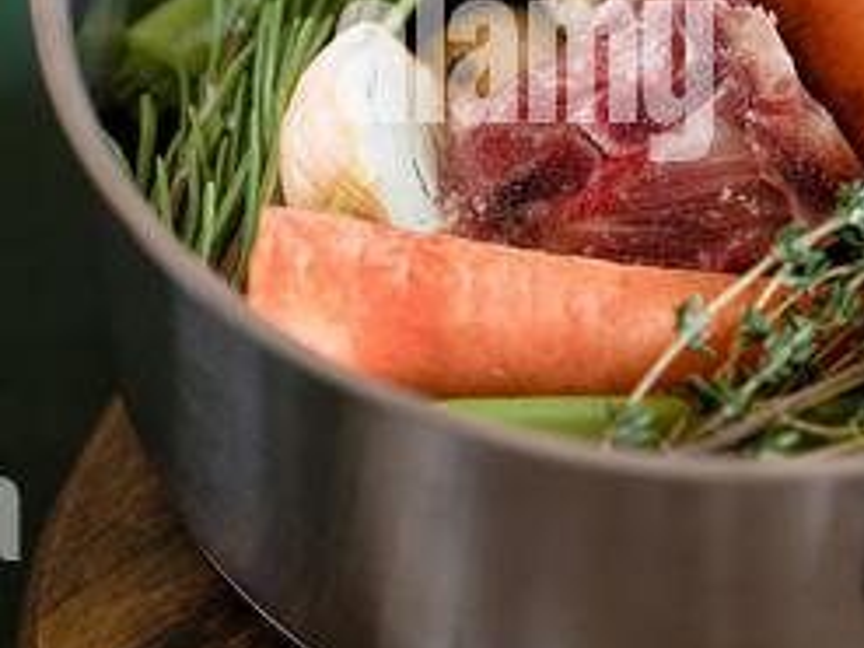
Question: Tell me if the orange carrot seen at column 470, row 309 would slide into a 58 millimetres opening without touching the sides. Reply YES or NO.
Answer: YES

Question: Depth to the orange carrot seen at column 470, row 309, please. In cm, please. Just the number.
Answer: 78.2

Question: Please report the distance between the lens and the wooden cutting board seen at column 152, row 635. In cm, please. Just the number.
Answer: 80.6

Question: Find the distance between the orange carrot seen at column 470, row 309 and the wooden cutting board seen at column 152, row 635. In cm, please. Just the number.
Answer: 9.5

